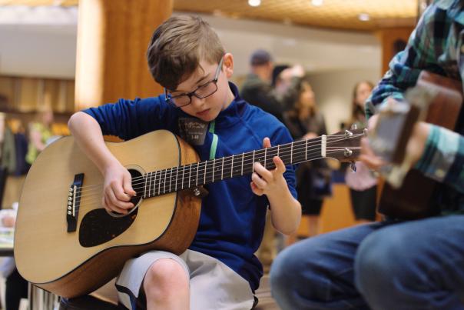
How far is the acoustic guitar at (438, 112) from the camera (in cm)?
122.4
